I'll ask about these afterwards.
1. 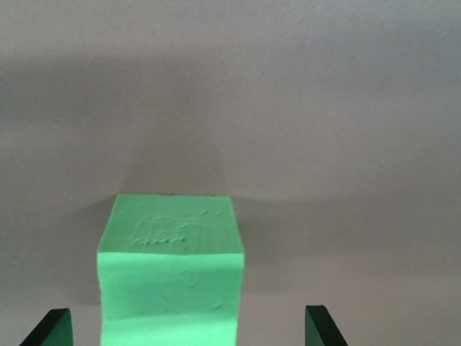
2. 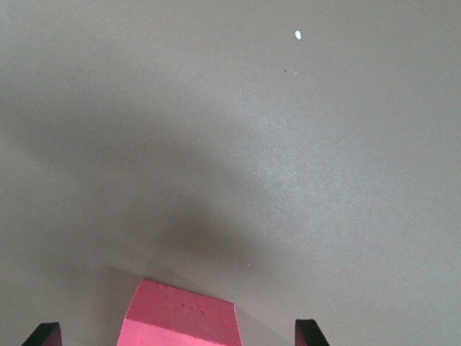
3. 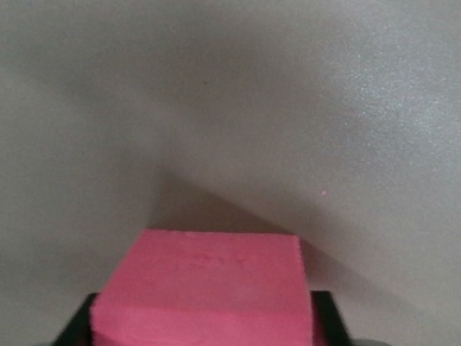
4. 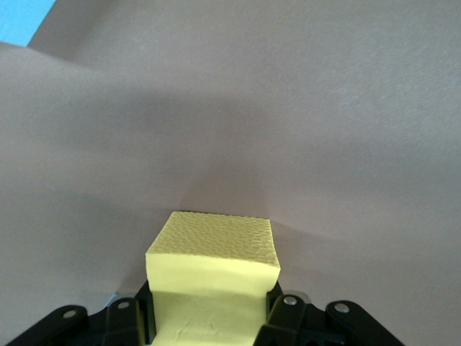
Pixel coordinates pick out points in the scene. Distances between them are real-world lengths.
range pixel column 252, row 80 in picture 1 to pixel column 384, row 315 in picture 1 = 0.178 meters
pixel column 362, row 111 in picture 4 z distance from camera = 0.154 meters
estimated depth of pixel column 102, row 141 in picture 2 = 0.236 meters
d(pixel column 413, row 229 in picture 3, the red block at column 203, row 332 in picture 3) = 0.093 meters
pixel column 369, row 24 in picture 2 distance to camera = 0.240 meters
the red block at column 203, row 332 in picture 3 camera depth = 0.124 meters
